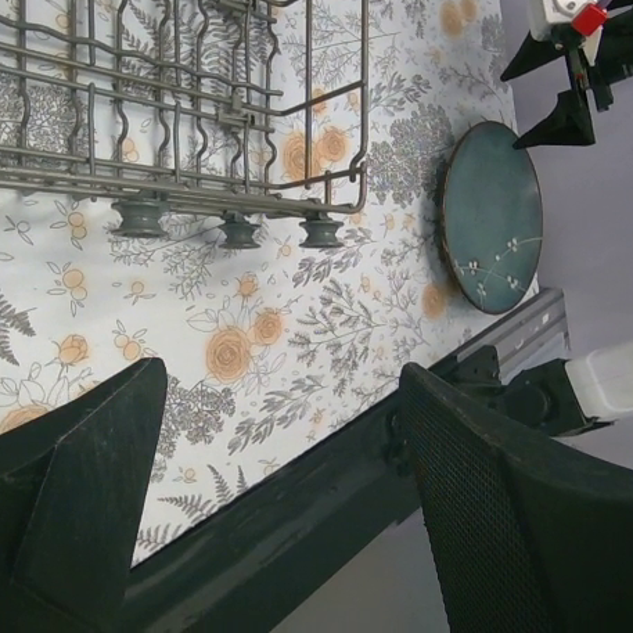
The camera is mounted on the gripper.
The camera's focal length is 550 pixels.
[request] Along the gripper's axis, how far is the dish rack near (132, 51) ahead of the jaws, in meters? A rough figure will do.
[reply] 0.27 m
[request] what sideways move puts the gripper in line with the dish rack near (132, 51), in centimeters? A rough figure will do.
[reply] left: 10 cm
